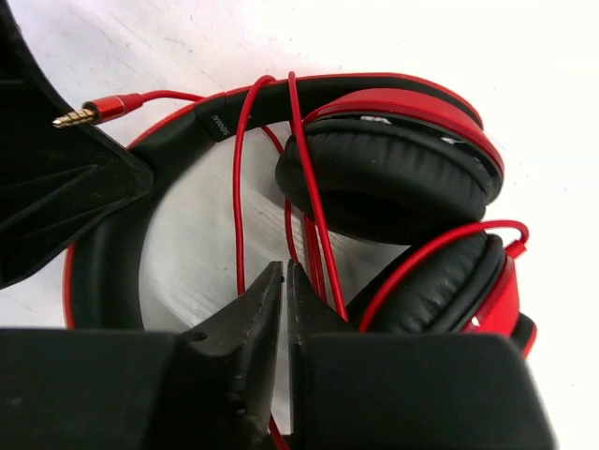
the move from the earcup near <396, 185> to the headphones near <408, 168> in camera left/right, up/down, forward/back?
=> 0.3 cm right; 0.5 cm up; 0.2 cm back
Considering the gripper fingers open to 13 cm, is the earcup narrow enough to fit between them?
=> Yes
